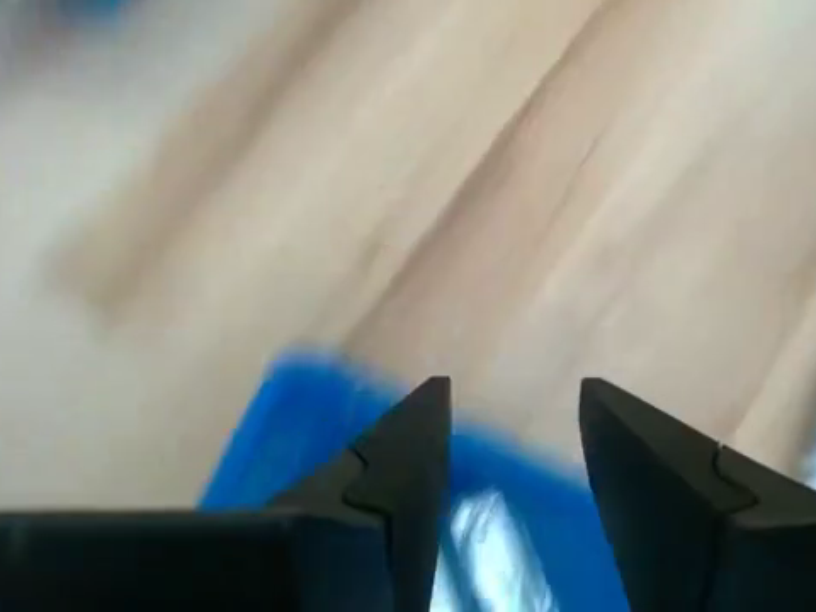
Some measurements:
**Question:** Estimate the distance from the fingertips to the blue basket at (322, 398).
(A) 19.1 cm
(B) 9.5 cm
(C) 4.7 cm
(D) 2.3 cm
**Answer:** B

